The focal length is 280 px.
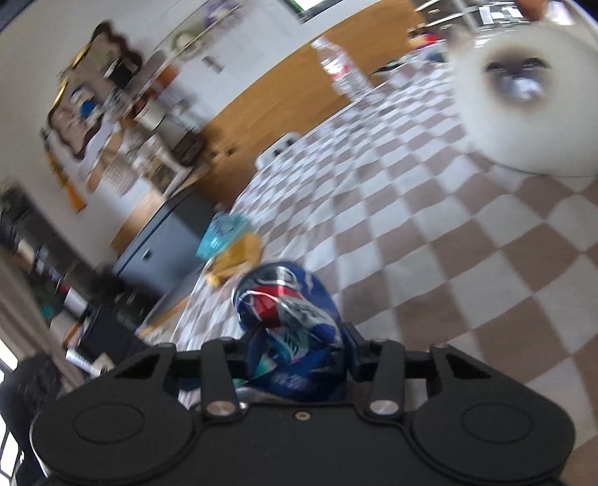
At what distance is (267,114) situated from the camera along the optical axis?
1.349 metres

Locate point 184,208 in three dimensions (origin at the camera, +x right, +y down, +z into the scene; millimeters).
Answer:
(-666, -285, 1415)

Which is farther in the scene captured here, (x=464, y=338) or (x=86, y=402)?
(x=464, y=338)

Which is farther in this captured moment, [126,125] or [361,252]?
[126,125]

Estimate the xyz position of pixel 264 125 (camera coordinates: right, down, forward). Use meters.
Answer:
(-0.224, -0.738, 1.385)

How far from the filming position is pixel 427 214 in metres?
0.201

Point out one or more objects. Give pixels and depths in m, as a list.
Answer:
- crushed blue Pepsi can (289,328): 0.116 m

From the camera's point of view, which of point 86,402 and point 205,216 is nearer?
point 86,402

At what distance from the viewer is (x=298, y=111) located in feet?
4.387

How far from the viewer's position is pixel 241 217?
40.9 cm

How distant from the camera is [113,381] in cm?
5.7

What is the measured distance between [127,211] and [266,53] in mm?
1425

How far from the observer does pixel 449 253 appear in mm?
161

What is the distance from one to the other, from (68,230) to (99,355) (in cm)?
113.3

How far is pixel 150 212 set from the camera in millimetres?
1708

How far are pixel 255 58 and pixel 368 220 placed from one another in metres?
1.415

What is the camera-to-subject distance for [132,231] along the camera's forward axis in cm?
180.2

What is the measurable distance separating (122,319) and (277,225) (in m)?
1.597
